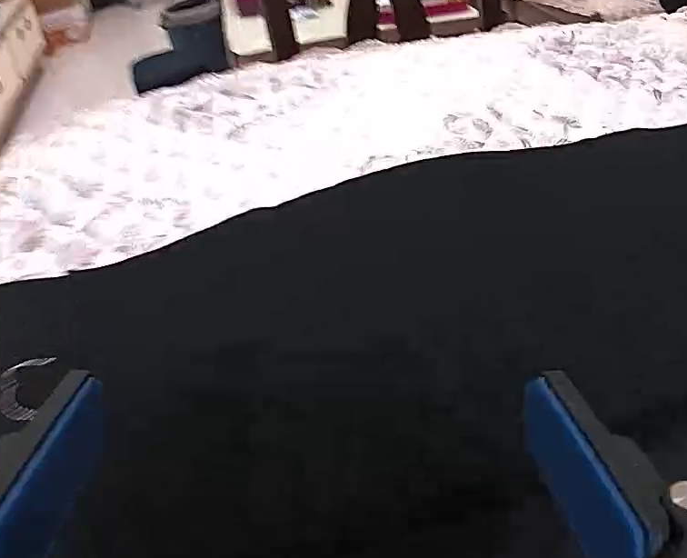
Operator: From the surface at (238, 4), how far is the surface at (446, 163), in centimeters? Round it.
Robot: 133 cm
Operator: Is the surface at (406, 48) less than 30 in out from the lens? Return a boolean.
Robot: true
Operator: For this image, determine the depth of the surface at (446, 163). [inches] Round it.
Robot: Somewhere near 12 in.
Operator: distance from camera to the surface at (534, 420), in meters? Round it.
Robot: Close to 0.11 m.
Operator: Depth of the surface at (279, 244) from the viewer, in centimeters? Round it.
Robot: It's roughly 27 cm from the lens.
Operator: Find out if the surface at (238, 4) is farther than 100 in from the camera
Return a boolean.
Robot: false
